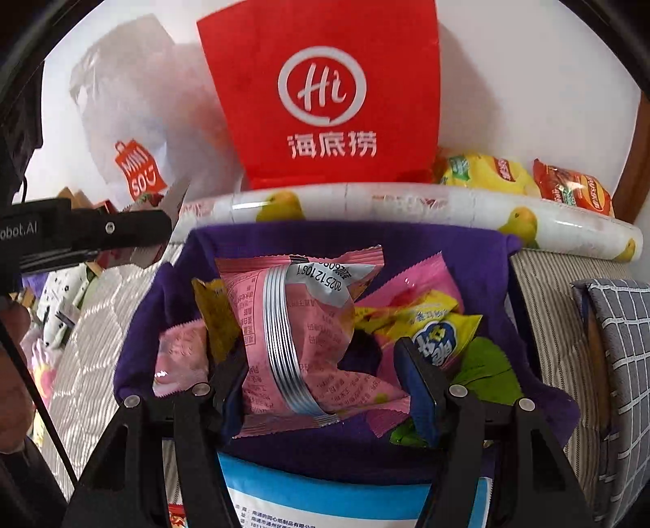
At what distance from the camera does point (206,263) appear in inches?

roughly 9.9 inches

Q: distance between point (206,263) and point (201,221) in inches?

roughly 2.0 inches

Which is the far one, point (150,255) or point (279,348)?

point (150,255)

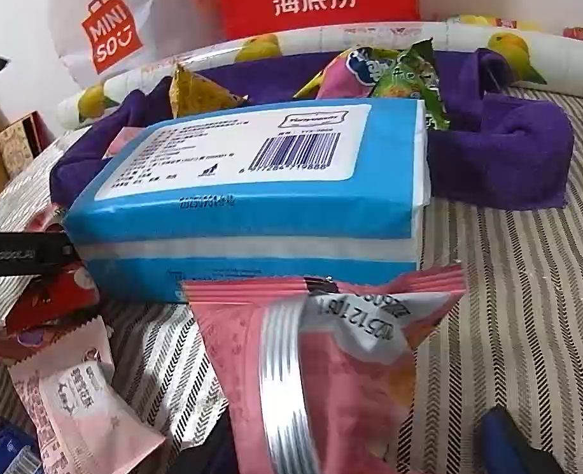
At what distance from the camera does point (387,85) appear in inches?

roughly 8.0 inches

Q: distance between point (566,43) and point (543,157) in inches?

roughly 9.6 inches

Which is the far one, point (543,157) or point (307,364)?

point (543,157)

